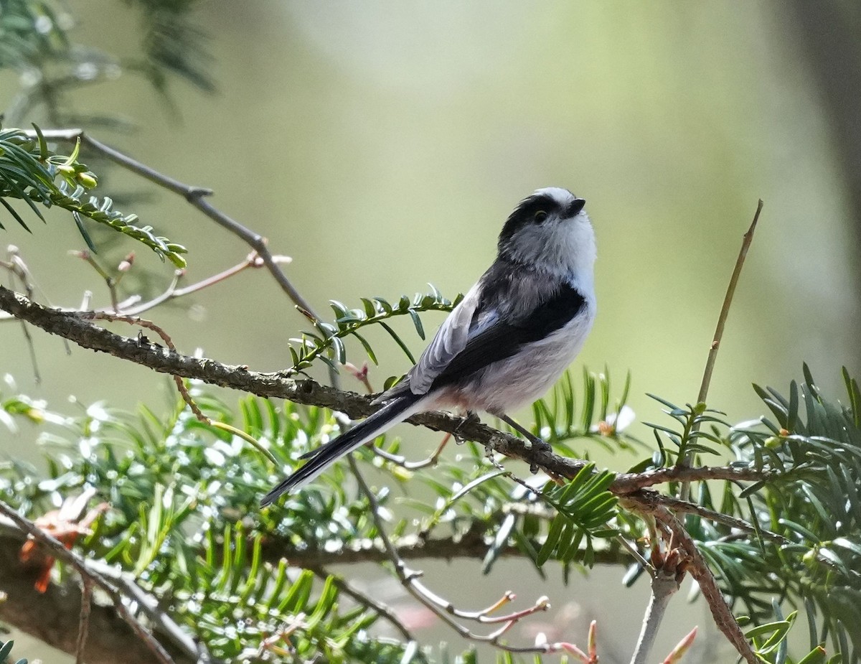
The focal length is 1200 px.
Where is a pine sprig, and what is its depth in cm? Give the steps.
Pixel: (358, 320)
Endpoints: (291, 353), (461, 296)
Size in the image = √((461 − 291)² + (353 − 296)²) = 179 px
True size ≈ 4.3 cm
Distance from the camera = focal length × true size ÷ size in the image = 1200 × 4.3 ÷ 179 = 28.8 cm
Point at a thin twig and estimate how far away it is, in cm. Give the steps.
Pixel: (198, 203)
Endpoints: (43, 131), (337, 379)
Size in the image = √((337 − 43)² + (379 − 131)²) = 385 px
True size ≈ 11.1 cm
Distance from the camera = focal length × true size ÷ size in the image = 1200 × 11.1 ÷ 385 = 34.6 cm
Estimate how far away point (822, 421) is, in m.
0.28
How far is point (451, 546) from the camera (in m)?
0.35
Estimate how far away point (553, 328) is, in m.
0.42
